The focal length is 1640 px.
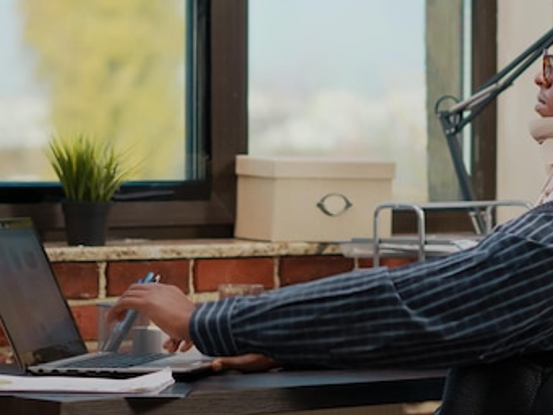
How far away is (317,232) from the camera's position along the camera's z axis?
318 centimetres

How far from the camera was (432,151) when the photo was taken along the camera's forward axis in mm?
3573

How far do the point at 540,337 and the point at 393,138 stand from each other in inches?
67.2

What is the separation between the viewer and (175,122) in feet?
10.7

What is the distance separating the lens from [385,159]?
11.2ft

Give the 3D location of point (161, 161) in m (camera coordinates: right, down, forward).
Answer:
(-0.23, -0.09, 3.25)

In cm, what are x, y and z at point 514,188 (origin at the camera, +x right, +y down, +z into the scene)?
(52, -4, 360)

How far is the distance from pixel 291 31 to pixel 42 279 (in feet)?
3.76

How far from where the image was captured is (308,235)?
10.4 feet

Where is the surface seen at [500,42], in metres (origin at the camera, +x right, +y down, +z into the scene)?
(0.50, -0.37, 3.65)

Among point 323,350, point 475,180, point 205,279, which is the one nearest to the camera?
point 323,350

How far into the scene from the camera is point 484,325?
6.03 ft

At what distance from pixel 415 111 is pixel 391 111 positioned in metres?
0.06

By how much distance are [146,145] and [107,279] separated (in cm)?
36

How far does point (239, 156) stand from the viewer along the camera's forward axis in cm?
327

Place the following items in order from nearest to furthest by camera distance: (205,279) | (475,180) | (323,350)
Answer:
(323,350), (205,279), (475,180)

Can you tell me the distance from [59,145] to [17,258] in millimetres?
756

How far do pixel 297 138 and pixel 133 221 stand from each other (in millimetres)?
421

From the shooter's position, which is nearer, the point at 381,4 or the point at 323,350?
the point at 323,350

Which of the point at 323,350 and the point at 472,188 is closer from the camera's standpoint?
the point at 323,350

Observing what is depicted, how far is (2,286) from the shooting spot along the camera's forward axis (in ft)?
7.37

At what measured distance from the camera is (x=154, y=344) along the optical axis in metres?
2.49

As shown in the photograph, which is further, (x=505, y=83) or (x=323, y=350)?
(x=505, y=83)
